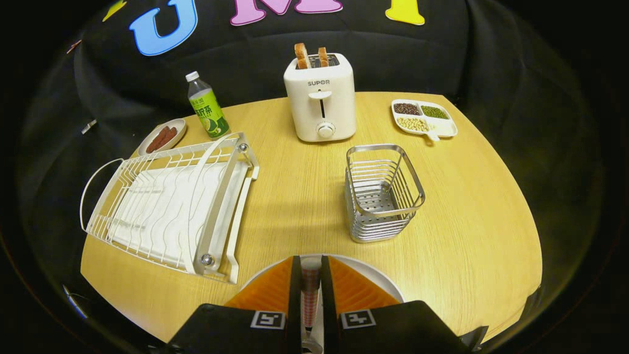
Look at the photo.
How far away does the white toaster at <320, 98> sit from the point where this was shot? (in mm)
296 mm from the camera.

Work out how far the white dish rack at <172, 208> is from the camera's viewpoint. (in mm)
314 mm from the camera.

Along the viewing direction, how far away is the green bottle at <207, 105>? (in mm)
384 mm.

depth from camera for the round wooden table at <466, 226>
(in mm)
The camera is 231 mm from the round wooden table at <466, 226>.

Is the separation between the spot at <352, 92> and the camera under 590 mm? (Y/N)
Y

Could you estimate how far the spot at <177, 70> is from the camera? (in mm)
That's 497 mm.

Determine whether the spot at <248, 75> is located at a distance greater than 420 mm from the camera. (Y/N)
Y

